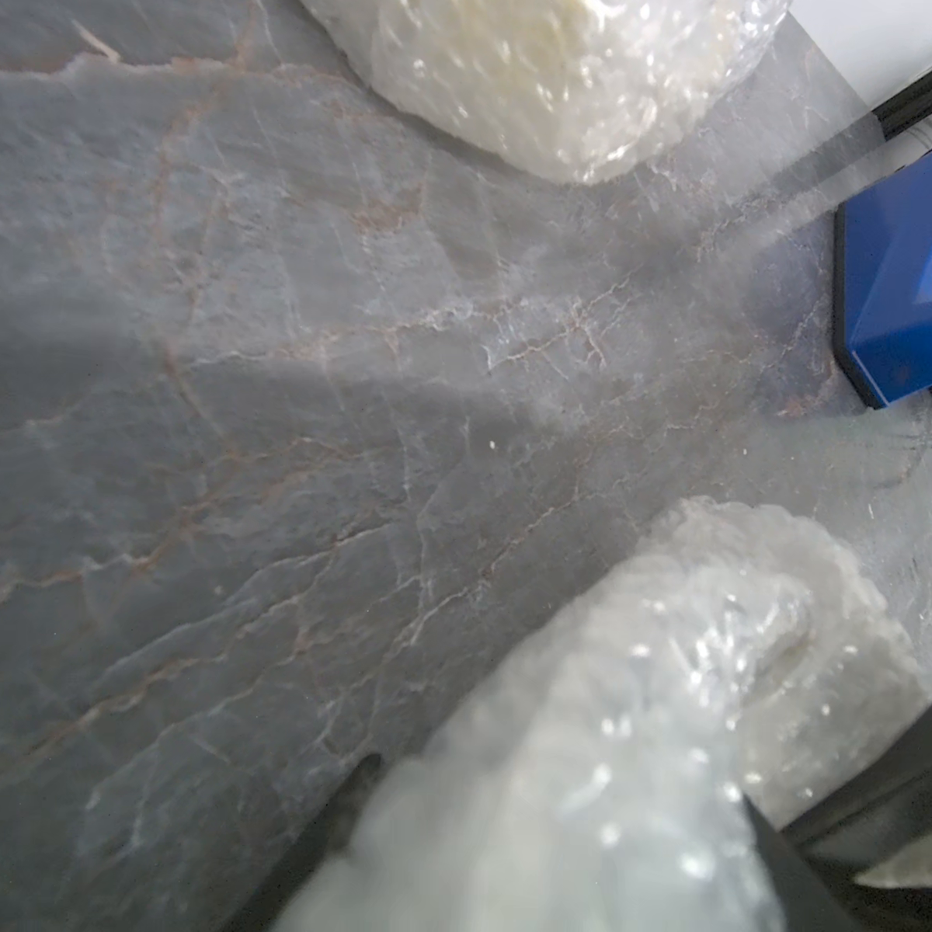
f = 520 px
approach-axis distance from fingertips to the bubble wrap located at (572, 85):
0.05 meters
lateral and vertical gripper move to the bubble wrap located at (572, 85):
Right 0.01 meters; up 0.10 meters
